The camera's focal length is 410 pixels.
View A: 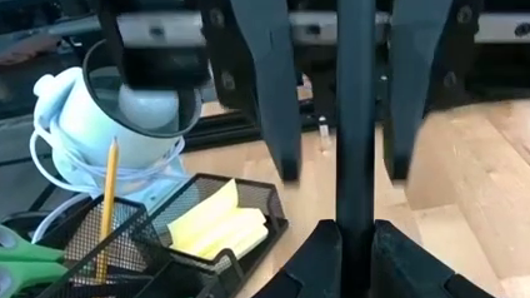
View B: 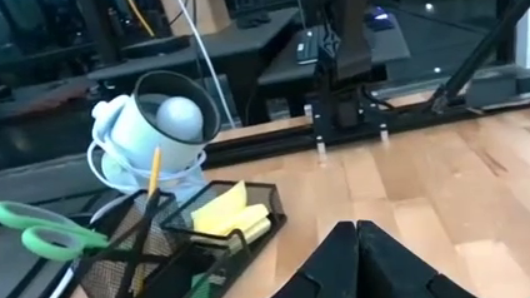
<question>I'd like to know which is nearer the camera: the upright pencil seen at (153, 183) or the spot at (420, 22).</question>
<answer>upright pencil seen at (153, 183)</answer>
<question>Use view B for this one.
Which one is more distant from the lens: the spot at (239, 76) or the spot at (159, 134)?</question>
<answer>spot at (239, 76)</answer>
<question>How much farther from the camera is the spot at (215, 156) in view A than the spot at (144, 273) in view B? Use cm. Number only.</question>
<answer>16.6</answer>
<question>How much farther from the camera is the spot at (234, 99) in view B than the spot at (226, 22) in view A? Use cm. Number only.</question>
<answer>88.7</answer>
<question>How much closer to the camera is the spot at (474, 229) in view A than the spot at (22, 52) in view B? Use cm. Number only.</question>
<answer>294.0</answer>
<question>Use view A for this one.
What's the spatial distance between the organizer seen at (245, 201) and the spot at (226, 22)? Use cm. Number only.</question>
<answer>27.5</answer>
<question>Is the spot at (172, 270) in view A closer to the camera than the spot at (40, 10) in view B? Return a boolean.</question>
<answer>True</answer>
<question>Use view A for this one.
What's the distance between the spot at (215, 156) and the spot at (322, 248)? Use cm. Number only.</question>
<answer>50.5</answer>
